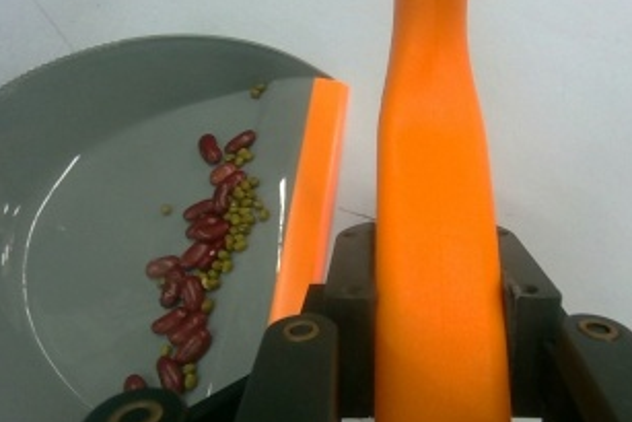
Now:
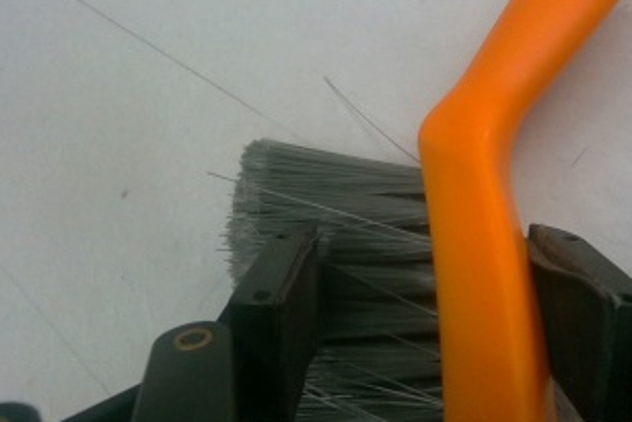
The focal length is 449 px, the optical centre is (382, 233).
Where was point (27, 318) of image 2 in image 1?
out of view
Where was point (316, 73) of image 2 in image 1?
out of view
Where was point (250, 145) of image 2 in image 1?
out of view
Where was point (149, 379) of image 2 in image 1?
on the gripper
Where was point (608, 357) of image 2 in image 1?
on the gripper
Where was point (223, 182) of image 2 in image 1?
out of view
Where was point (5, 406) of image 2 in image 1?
on the gripper
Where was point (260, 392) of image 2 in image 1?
on the gripper
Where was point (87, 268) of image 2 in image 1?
out of view
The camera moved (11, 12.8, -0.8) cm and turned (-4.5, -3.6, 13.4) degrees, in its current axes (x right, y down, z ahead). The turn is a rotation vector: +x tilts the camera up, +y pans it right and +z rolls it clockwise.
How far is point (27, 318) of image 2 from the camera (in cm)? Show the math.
In image 1: out of view, so can't triangulate
Estimated depth ≈ 14.2 cm
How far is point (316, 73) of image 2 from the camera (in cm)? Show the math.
In image 1: out of view, so can't triangulate
Estimated depth ≈ 14.6 cm
